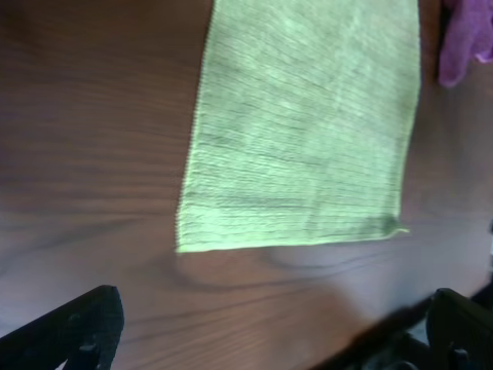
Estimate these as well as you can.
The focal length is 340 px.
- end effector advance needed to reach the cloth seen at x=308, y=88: 25.0 centimeters
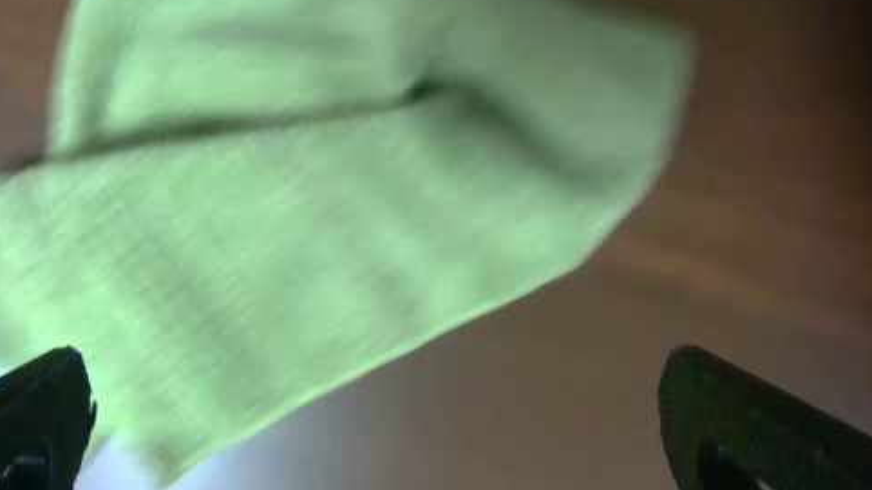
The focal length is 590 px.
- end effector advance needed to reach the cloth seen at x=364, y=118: 17.0 centimeters
